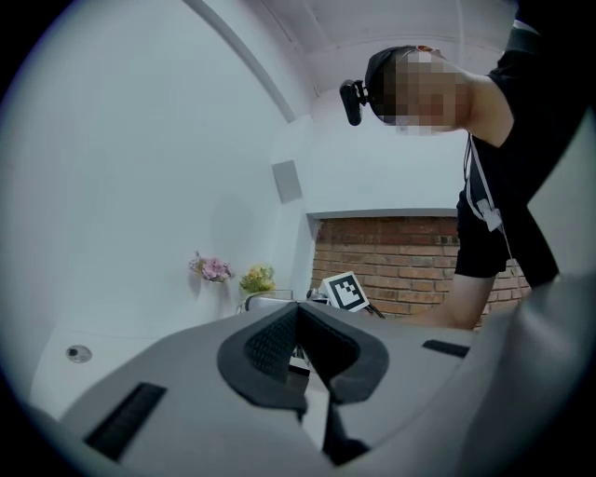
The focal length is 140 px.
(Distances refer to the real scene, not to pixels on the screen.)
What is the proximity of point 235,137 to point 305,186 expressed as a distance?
44.6 cm

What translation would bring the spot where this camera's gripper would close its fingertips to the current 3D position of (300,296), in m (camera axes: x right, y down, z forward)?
(0.008, 0.271, 0.628)

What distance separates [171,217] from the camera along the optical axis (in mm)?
342

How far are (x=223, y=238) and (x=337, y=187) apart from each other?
0.627 meters

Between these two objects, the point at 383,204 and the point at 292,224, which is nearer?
the point at 383,204

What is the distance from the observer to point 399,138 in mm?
644

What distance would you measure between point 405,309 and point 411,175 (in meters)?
0.667

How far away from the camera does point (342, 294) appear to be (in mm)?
198

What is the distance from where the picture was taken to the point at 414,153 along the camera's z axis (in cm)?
58.0

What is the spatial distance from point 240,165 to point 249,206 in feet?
0.628

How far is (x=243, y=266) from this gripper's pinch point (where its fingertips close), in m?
0.538

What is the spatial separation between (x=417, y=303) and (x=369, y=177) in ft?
2.244

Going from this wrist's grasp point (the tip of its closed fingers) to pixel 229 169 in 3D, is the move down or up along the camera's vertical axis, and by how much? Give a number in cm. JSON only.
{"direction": "up", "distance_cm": 34.0}

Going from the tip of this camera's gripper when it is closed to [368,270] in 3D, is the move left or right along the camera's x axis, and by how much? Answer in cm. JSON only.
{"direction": "right", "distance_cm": 36.3}

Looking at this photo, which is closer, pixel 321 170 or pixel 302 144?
pixel 302 144

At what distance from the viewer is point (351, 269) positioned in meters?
0.723

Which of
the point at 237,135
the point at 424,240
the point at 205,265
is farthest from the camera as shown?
the point at 424,240

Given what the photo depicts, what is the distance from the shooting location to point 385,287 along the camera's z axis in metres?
0.616

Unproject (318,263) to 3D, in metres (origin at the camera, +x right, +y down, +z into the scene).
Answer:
(0.123, 0.151, 0.824)

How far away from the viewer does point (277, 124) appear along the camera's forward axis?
0.779 metres

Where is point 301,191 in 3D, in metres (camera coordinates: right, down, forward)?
(0.021, -0.255, 0.747)

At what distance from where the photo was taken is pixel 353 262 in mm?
732

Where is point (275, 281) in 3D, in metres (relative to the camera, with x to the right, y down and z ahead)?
(-0.112, 0.222, 0.685)

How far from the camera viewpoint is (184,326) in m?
0.349

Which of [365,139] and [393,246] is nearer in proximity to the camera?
[393,246]

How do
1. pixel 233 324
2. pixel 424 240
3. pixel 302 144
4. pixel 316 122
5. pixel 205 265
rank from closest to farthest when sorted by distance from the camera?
pixel 233 324 → pixel 205 265 → pixel 424 240 → pixel 302 144 → pixel 316 122

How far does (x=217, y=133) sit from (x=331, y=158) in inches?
26.29
